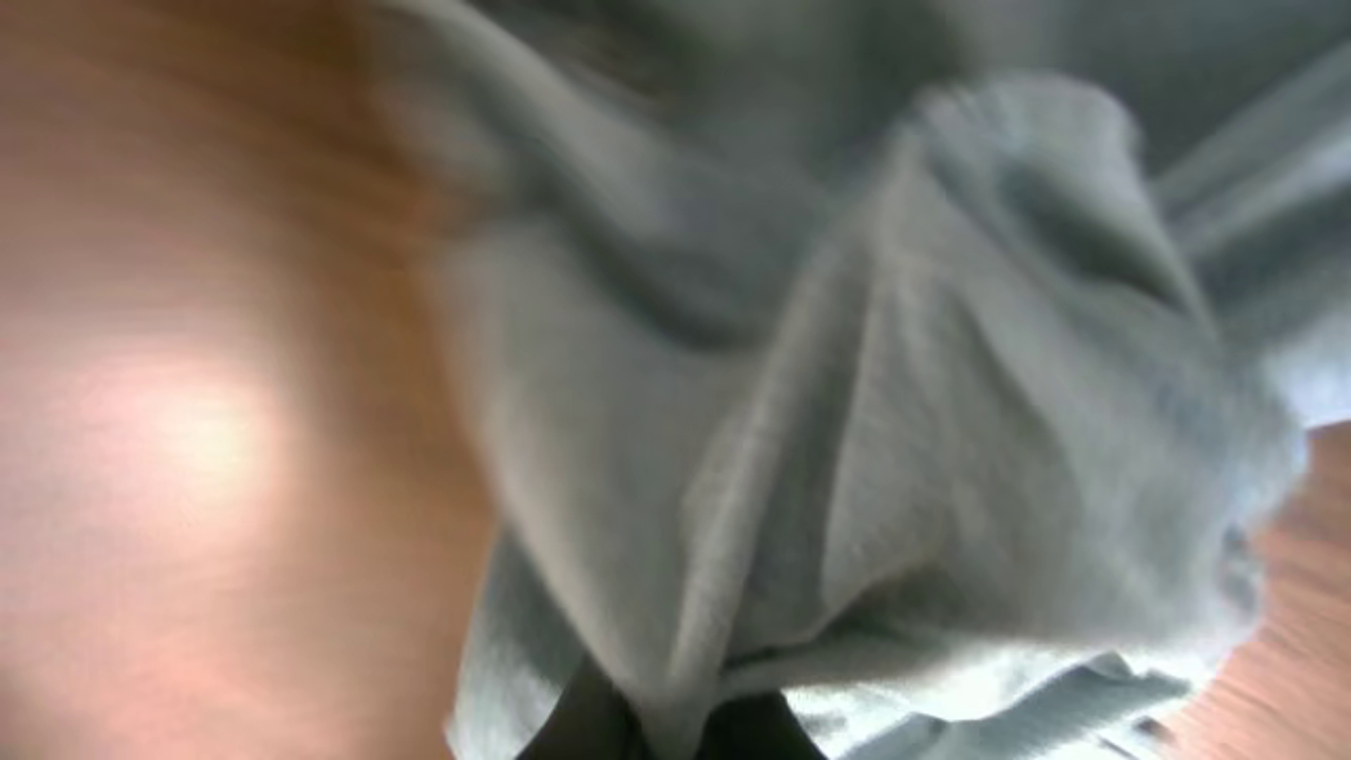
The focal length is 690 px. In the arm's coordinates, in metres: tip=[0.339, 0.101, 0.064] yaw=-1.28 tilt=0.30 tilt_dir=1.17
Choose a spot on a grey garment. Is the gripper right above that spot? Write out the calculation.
Grey garment: pixel (912, 349)
Spot straight below the gripper: (737, 463)
Gap right in the picture ≈ 0.036 m
Gap up in the picture ≈ 0.028 m
Picture right, in the arm's axes = (cos(yaw), sin(yaw)) = (cos(-1.28), sin(-1.28)) = (0.287, -0.958)
Picture up, in the arm's axes = (-sin(yaw), cos(yaw)) = (0.958, 0.287)
Move = gap right * picture right + gap up * picture up = 0.036 * (0.287, -0.958) + 0.028 * (0.958, 0.287) = (0.037, -0.026) m
Target = tip + move = (0.339, 0.101) + (0.037, -0.026) = (0.376, 0.075) m
Length of the move = sqrt(0.037^2 + (-0.026)^2) = 0.045 m
Lined up (within 0.02 m)? 0.045 >= 0.02, so no
